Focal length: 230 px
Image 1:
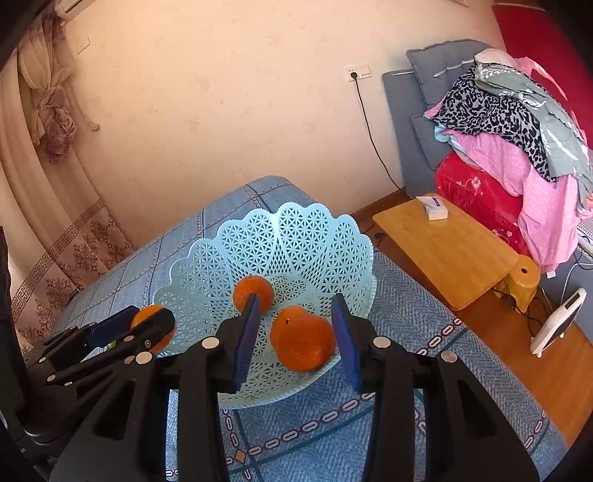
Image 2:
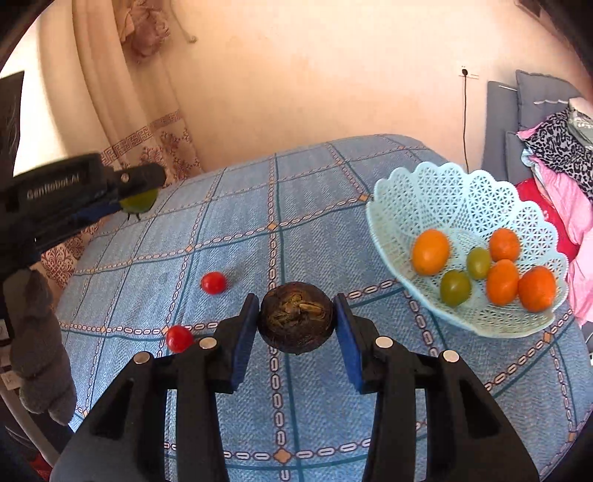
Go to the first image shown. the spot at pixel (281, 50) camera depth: 32.6 inches
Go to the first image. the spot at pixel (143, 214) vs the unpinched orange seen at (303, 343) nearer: the unpinched orange seen at (303, 343)
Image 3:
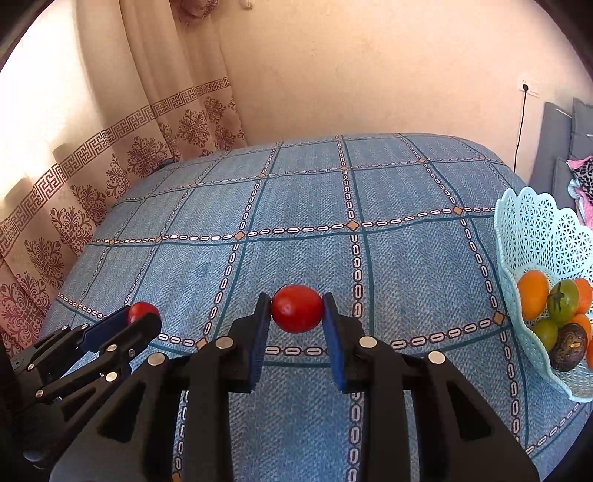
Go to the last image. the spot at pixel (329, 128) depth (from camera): 37.7 inches
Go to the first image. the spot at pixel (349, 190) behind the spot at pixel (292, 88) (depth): 15.4 inches
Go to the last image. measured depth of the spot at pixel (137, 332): 4.4 inches
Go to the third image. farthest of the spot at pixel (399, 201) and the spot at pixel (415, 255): the spot at pixel (399, 201)
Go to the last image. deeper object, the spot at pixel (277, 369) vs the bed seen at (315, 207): the bed seen at (315, 207)
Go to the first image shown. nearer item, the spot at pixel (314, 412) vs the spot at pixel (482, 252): the spot at pixel (314, 412)
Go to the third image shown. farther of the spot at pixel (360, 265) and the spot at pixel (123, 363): the spot at pixel (360, 265)
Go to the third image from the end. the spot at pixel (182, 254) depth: 15.0 inches
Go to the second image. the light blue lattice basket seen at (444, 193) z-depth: 8.9 inches
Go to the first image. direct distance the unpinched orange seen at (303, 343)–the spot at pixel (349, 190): 51.9 inches
